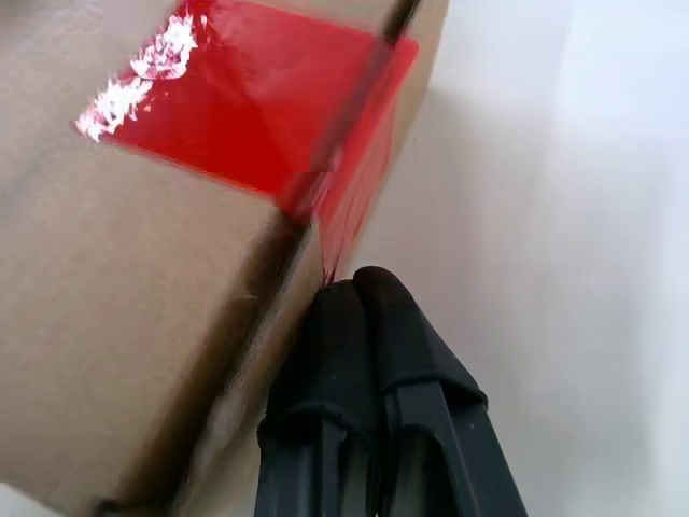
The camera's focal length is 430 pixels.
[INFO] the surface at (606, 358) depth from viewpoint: 4.2 inches
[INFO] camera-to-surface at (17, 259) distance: 2.5 inches
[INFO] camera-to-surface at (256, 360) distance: 2.3 inches
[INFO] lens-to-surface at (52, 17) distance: 3.3 inches
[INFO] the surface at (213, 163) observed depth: 2.6 inches
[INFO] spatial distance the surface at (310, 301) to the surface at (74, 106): 2.1 inches
